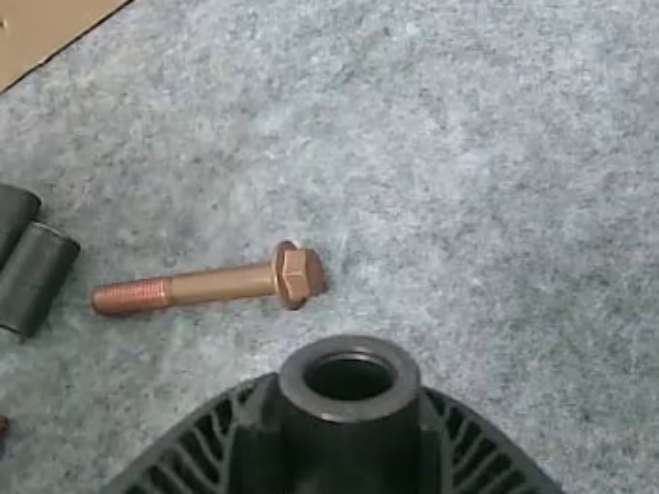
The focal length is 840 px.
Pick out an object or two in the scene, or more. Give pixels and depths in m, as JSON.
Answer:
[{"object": "bolt", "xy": [205, 281], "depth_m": 0.259}, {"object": "upright black sleeve", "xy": [347, 380], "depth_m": 0.131}]

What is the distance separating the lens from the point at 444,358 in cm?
23.5

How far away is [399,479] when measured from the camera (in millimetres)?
121

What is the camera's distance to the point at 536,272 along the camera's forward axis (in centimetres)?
23.6

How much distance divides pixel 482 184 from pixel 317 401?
15.1 centimetres

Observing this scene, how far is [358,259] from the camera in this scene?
0.841ft

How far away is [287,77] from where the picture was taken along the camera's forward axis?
0.966 feet

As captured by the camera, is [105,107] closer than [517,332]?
No

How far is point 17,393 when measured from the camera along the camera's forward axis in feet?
0.905

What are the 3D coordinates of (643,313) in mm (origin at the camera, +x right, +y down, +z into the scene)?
(85, 18, 222)

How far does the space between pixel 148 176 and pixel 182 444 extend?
0.639ft

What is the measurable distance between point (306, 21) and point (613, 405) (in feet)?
0.560

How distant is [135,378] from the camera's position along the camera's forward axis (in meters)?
0.265

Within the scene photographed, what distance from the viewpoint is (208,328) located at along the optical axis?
0.263 metres

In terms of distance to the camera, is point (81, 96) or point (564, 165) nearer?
point (564, 165)

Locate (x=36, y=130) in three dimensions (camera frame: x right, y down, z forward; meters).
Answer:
(-0.107, -0.043, 0.323)

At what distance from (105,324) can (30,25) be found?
0.394ft

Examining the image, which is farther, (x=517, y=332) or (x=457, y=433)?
(x=517, y=332)
